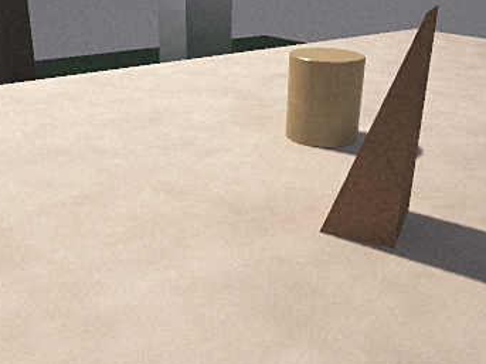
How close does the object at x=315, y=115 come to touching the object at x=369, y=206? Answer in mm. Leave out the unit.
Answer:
97
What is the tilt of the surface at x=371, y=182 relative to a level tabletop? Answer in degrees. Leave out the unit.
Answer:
90
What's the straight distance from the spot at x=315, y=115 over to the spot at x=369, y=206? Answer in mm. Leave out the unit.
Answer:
160
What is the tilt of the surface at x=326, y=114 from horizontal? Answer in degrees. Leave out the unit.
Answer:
90
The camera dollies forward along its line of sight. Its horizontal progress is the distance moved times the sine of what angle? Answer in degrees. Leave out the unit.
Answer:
67
